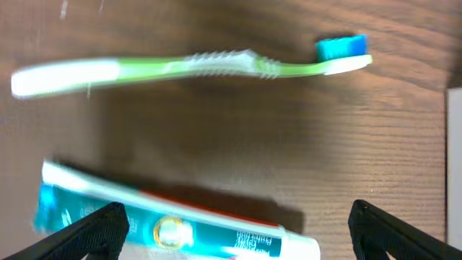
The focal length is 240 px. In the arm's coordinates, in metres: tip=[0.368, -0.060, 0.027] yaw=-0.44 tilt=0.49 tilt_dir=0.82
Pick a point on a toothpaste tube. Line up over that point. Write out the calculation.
Toothpaste tube: at (172, 224)
Going straight down, the gripper lands at: (220, 190)
Error right in the picture ≈ -0.025 m
Error up in the picture ≈ -0.012 m
Picture right, in the arm's axes = (cos(yaw), sin(yaw)) = (cos(-0.44), sin(-0.44)) = (0.905, -0.426)
Picture up, in the arm's axes = (-sin(yaw), cos(yaw)) = (0.426, 0.905)
Move = error right * picture right + error up * picture up = -0.025 * (0.905, -0.426) + (-0.012) * (0.426, 0.905) = (-0.028, 0.000) m
Target = tip + move = (0.368, -0.060) + (-0.028, 0.000) = (0.340, -0.060) m
Length of the move = sqrt((-0.028)^2 + 0.000^2) = 0.028 m
Lined up to begin with (within 0.02 m)? 0.028 >= 0.02, so no
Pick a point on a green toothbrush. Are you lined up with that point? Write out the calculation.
Green toothbrush: at (52, 79)
Going straight down, the gripper lands at: (220, 190)
Error right in the picture ≈ -0.087 m
Error up in the picture ≈ 0.058 m
Picture right, in the arm's axes = (cos(yaw), sin(yaw)) = (cos(-0.44), sin(-0.44)) = (0.905, -0.426)
Picture up, in the arm's axes = (-sin(yaw), cos(yaw)) = (0.426, 0.905)
Move = error right * picture right + error up * picture up = -0.087 * (0.905, -0.426) + 0.058 * (0.426, 0.905) = (-0.054, 0.090) m
Target = tip + move = (0.368, -0.060) + (-0.054, 0.090) = (0.314, 0.030) m
Length of the move = sqrt((-0.054)^2 + 0.090^2) = 0.105 m
Lined up (within 0.02 m)? 0.105 >= 0.02, so no
